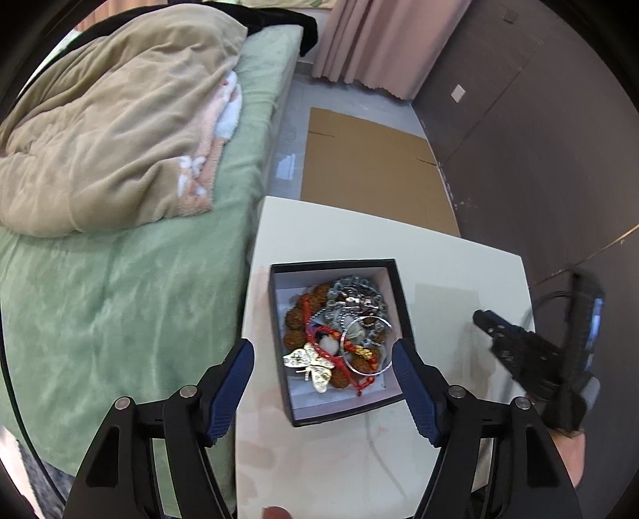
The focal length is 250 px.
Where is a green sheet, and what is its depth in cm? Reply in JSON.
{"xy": [116, 296], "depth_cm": 18.6}
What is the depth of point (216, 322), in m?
0.210
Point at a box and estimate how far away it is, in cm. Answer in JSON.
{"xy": [300, 393], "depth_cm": 19.7}
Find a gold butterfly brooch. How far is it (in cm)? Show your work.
Position in the image: (304, 357)
Edge pixels: (293, 351), (329, 380)
Apparent span = √((329 - 293)² + (380 - 351)²) = 46 px
True span ≈ 3.6 cm
Distance = focal length × true span / apparent span = 250 × 3.6 / 46 = 19.6 cm
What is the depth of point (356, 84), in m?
1.268
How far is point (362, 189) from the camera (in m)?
0.892
